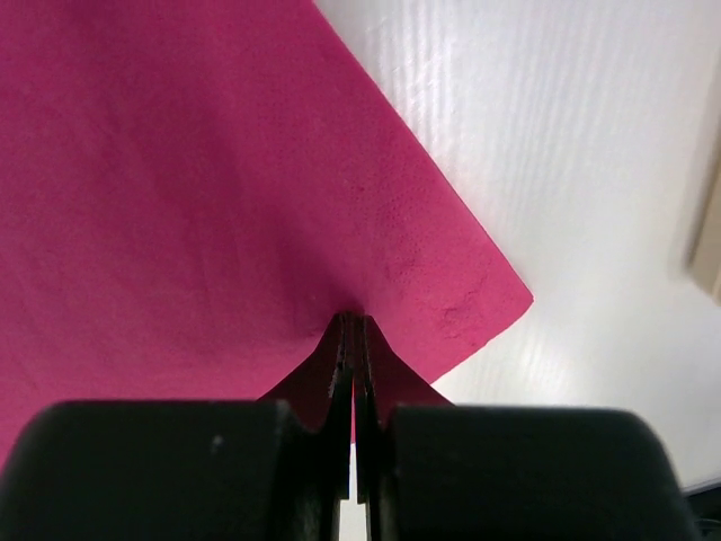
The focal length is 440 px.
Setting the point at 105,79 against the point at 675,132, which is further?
the point at 675,132

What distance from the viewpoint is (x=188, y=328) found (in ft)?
0.474

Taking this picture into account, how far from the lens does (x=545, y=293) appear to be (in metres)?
0.169

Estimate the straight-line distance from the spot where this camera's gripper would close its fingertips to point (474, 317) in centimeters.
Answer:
4.7

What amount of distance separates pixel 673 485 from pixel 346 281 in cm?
11.6

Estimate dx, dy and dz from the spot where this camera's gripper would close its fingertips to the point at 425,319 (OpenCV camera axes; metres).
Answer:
(0.026, -0.002, 0.009)

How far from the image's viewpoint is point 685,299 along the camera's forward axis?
193 millimetres

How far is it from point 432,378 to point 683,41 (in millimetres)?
136

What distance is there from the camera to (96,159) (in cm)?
10.9

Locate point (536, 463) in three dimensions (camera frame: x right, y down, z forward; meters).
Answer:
(0.012, 0.014, 0.031)

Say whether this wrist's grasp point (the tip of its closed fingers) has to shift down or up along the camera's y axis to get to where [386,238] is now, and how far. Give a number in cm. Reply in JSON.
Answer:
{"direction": "up", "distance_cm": 2.9}

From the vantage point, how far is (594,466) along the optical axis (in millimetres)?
31

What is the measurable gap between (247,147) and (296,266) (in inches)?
1.56

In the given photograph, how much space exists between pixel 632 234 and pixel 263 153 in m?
0.136

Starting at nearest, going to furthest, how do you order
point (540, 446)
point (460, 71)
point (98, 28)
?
point (540, 446)
point (98, 28)
point (460, 71)

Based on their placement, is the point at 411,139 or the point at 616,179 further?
the point at 616,179

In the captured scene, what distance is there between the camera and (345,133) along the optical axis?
0.116 metres

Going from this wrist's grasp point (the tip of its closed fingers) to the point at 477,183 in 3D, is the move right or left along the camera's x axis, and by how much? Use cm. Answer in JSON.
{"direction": "right", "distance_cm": 3.8}

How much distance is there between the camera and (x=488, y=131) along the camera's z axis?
12.6cm

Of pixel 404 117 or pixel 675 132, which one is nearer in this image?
pixel 404 117

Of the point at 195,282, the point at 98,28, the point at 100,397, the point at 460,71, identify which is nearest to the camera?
the point at 98,28

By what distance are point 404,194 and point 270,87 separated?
0.047 m

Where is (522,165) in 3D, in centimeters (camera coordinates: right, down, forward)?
(4.9, -3.3, 13.5)

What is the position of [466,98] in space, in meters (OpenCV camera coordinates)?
(0.028, -0.047, 0.119)

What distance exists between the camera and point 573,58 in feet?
0.392

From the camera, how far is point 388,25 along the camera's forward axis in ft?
0.342

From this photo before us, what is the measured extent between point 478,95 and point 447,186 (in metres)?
0.026
